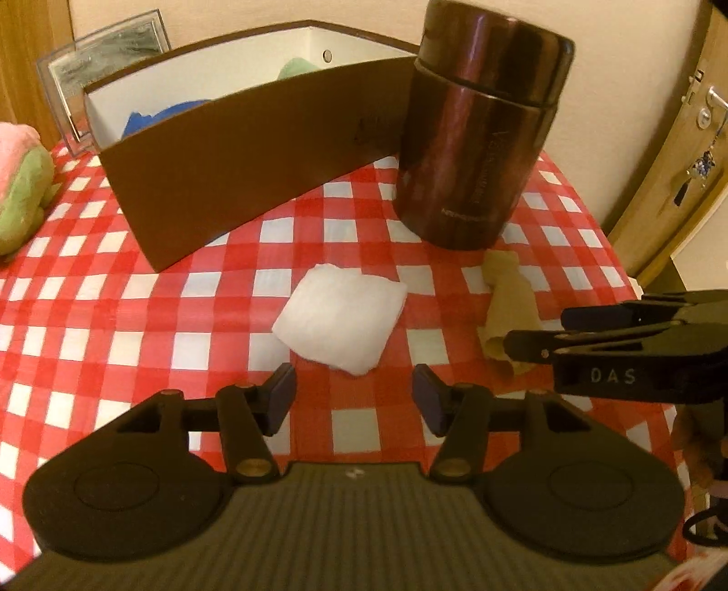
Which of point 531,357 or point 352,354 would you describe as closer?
point 531,357

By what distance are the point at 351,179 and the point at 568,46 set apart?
0.768 feet

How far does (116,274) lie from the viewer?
236 mm

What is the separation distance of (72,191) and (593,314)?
0.541m

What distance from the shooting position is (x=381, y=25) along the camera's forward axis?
42.3 centimetres

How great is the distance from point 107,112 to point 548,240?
520 mm

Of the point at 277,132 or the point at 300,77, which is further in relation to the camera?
the point at 277,132

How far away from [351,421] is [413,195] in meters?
0.176

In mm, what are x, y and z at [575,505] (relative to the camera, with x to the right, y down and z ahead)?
(40, 39, 41)

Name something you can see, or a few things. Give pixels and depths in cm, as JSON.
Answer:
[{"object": "brown box", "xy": [246, 164], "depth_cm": 23.5}, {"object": "dark flask", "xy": [477, 137], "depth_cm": 19.4}, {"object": "white cloth", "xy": [341, 318], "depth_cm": 22.4}, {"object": "checked tablecloth", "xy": [137, 291], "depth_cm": 22.9}]

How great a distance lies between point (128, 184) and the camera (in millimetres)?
175

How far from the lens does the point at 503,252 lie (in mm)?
258

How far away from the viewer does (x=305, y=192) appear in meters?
0.306

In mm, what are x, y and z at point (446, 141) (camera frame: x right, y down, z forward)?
(62, -100, 208)

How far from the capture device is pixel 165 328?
215 millimetres

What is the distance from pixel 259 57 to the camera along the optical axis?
0.386 m

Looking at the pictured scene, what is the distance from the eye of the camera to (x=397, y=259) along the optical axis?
0.872 feet
